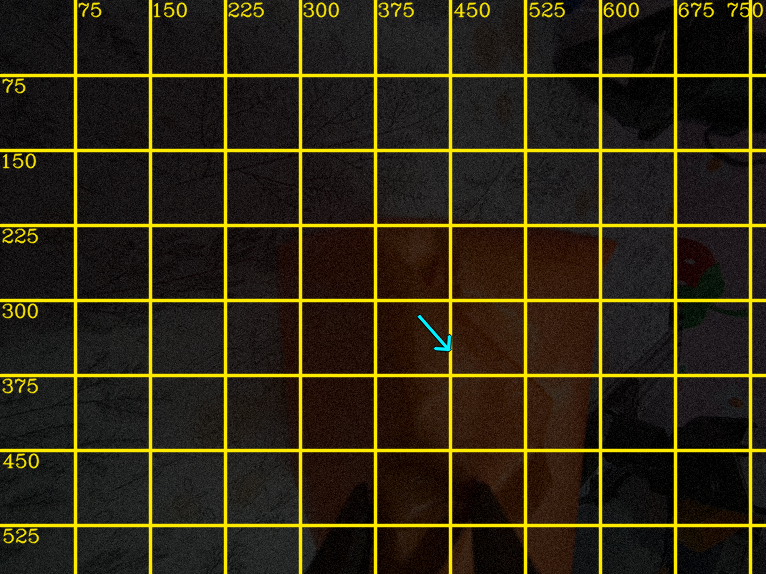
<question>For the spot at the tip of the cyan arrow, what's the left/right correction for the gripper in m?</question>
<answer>Close to 0.005 m right.</answer>
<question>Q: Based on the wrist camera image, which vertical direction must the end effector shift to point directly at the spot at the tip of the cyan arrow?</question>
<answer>Go up to aim at the spot at the tip of the cyan arrow.</answer>
